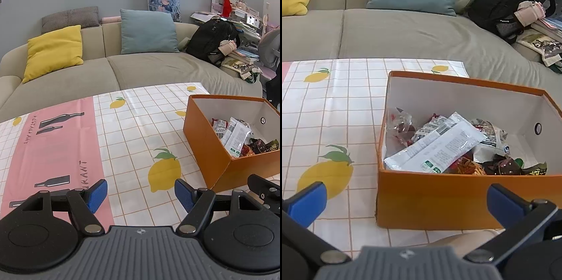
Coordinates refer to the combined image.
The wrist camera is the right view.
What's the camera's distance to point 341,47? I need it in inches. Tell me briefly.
Looking through the camera, point 341,47 is about 29.8 in away.

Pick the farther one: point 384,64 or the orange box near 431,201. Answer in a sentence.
Depth comparison of point 384,64 and the orange box near 431,201: the farther is point 384,64.

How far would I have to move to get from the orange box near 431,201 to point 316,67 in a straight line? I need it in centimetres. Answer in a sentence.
The 3D distance between the orange box near 431,201 and point 316,67 comes to 51.9 cm.

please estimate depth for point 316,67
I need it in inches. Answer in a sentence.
In this image, the depth of point 316,67 is roughly 24.0 in.

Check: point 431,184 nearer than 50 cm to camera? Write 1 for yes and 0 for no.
1

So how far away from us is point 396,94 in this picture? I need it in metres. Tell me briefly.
The distance from the camera to point 396,94 is 0.418 m.

